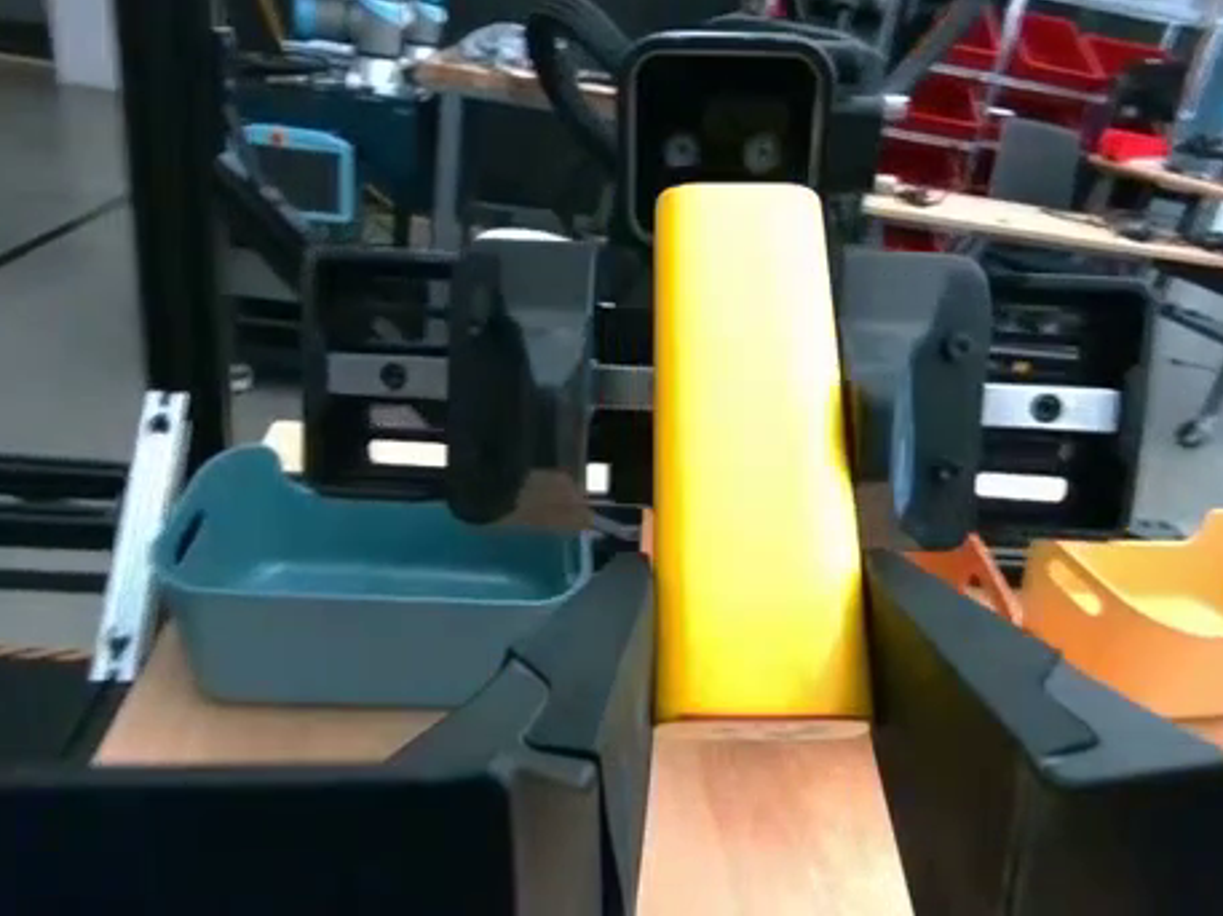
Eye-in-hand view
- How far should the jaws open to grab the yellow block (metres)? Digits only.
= 0.023
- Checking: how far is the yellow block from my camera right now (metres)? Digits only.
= 0.101
